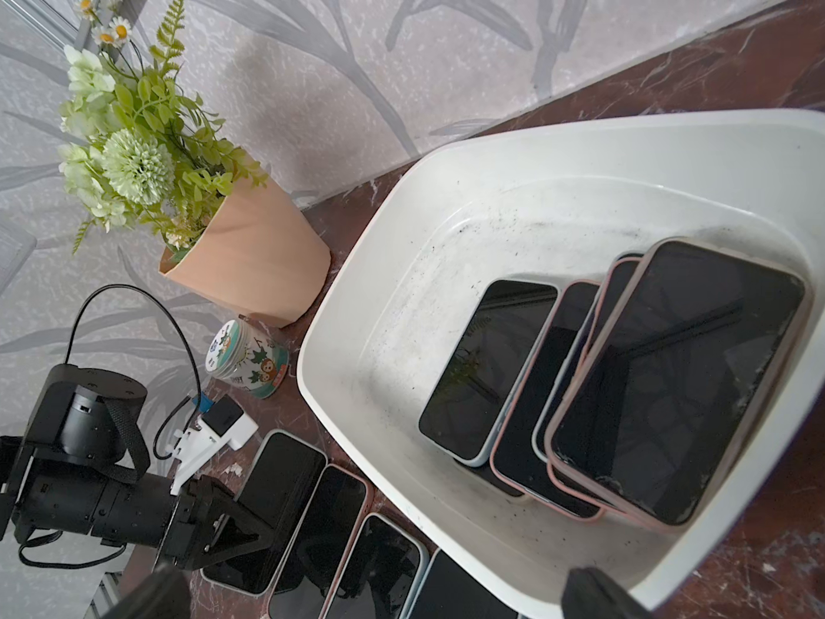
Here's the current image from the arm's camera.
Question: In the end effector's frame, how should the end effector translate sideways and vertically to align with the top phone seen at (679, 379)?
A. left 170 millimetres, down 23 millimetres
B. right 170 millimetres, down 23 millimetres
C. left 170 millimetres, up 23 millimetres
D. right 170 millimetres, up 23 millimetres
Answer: B. right 170 millimetres, down 23 millimetres

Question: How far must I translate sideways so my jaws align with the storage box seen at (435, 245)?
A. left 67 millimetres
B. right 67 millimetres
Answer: B. right 67 millimetres

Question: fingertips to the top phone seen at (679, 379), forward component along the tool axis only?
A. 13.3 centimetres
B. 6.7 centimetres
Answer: A. 13.3 centimetres

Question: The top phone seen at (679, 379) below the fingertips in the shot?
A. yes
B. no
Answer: B. no

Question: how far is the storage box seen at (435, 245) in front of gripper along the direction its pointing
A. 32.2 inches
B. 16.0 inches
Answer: B. 16.0 inches

